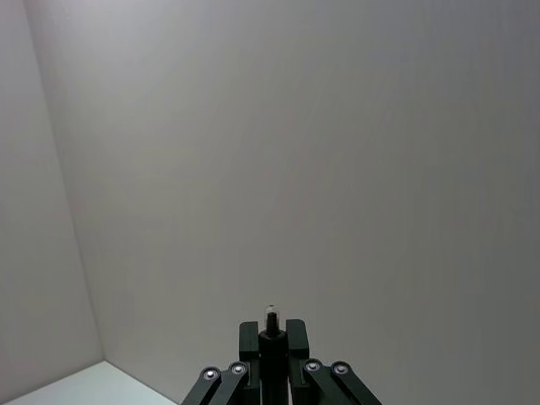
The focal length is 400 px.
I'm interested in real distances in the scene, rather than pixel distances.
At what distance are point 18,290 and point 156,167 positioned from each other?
0.432 m

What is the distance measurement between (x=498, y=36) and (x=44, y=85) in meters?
0.842

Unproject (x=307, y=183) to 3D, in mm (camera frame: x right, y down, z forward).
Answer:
(37, -18, 399)

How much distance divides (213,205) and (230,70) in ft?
0.546

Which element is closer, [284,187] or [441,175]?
[441,175]

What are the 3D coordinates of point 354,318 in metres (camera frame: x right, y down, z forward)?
(0.081, 0.113, 0.384)

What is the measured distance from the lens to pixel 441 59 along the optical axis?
0.291m

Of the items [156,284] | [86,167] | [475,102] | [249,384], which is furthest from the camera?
[86,167]

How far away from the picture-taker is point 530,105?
0.255 metres

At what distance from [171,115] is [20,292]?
515mm

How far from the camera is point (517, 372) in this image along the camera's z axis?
0.283 metres

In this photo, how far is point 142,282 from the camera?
2.222 ft

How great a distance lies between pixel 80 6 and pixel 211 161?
0.381 metres

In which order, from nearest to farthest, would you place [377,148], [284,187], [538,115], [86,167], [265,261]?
[538,115] → [377,148] → [284,187] → [265,261] → [86,167]

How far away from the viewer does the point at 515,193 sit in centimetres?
26.8

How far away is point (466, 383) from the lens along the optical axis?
12.25 inches

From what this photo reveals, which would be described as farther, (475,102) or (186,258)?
(186,258)

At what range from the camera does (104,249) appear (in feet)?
2.493

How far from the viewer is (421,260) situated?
1.061 ft

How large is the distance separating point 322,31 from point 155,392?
2.143 ft

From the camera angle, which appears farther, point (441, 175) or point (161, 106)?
point (161, 106)

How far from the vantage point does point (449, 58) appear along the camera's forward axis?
0.940ft

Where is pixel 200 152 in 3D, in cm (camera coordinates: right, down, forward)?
(-8.9, -6.4, 50.9)
